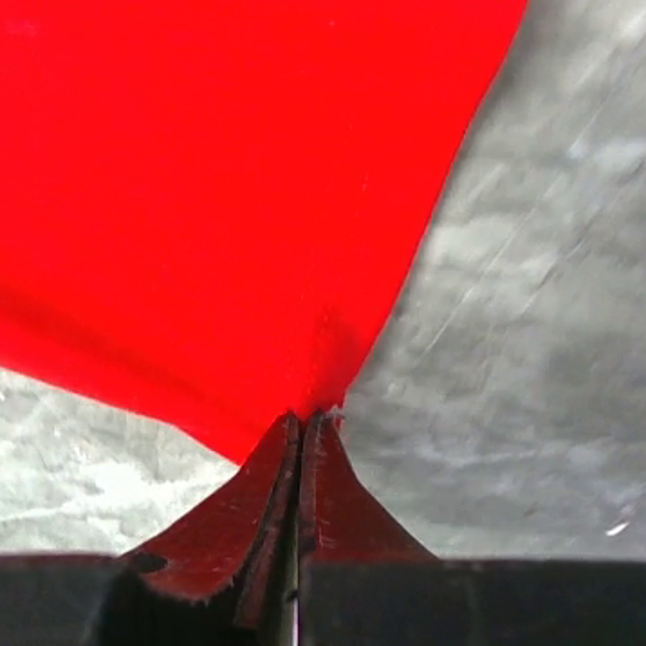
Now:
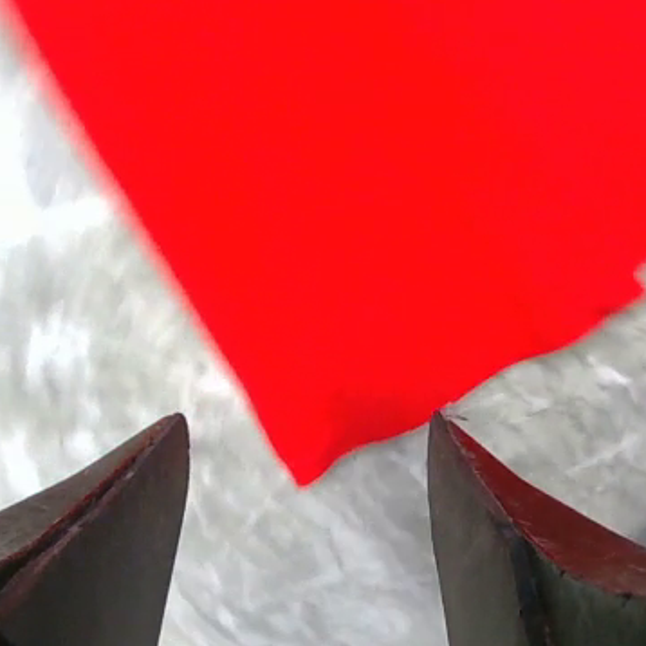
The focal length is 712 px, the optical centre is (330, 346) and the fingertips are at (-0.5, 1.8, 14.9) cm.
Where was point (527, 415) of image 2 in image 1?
[532, 292]
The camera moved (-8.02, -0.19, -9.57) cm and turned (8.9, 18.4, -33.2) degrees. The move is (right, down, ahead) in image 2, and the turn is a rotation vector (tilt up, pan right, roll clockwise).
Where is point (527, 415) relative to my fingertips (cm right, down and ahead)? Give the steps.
Same point in image 1: (532, 292)
Lens distortion: small
Without the rotation = (532, 292) rotated by (-8.9, -18.4, 33.2) degrees = (276, 450)
Shift in x = 276 − 527 = -251 px
Pixels from centre = 276 − 330 = -54 px
Depth = (focal length × move right − pixels from centre × move ahead) ÷ shift = (712 × (-8.02) − (-54) × (-9.57)) ÷ (-251) = (-5710.24 − 516.78) ÷ (-251) = -6227.02 ÷ (-251) = 24.8 cm
Right of the camera = (x − centre x) × depth ÷ focal length = (527 − 330) × 24.8 ÷ 712 = 6.9 cm
Down from the camera = (y − centre y) × depth ÷ focal length = (415 − 346) × 24.8 ÷ 712 = 2.4 cm
From the fingertips = (right, down, depth) − fingertips = (6.9, 2.4, 24.8) − (-0.5, 1.8, 14.9) = (7.4, 0.6, 9.9) cm
Between the fingers? no
